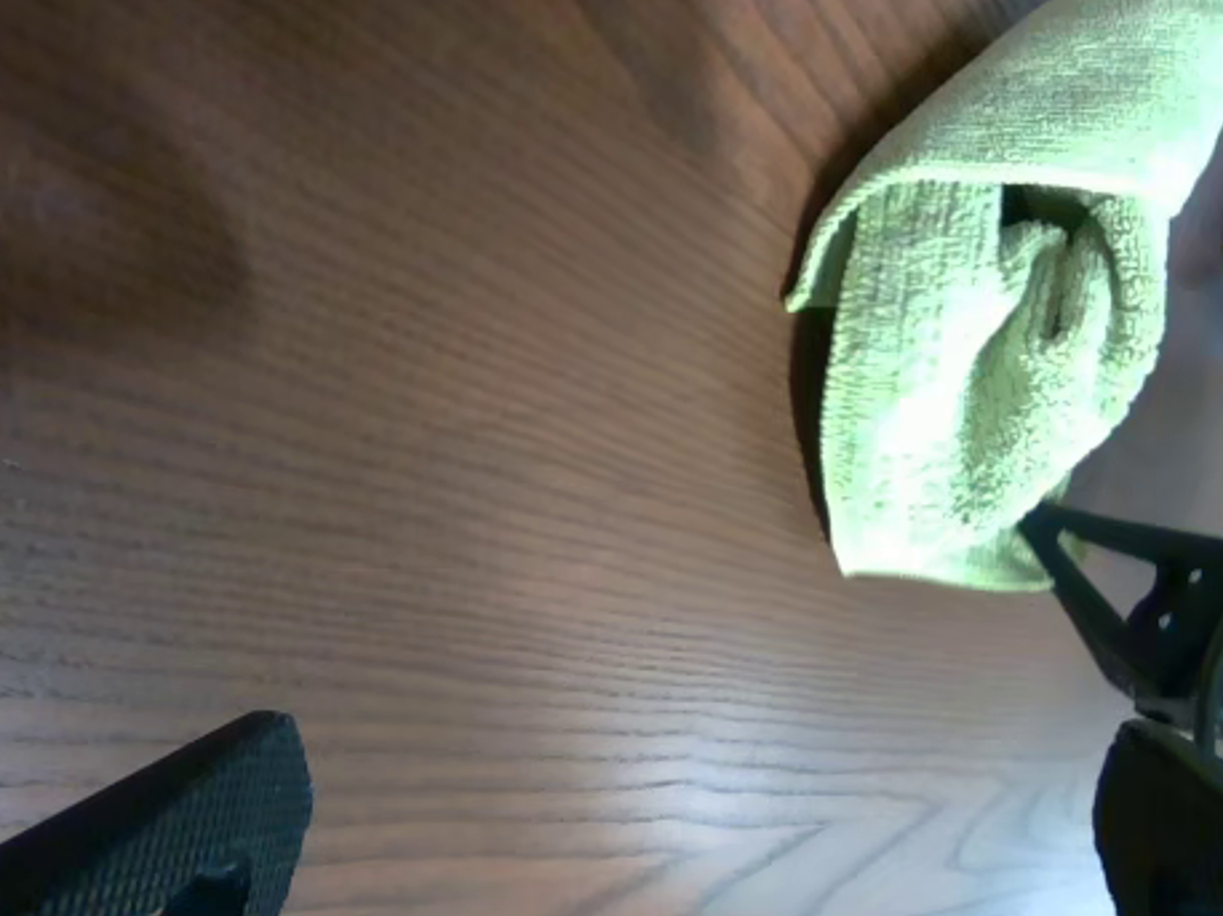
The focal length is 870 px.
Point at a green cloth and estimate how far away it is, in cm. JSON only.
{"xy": [986, 252], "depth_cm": 22.0}
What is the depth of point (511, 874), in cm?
21.8
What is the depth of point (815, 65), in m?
0.210
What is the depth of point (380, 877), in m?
0.189
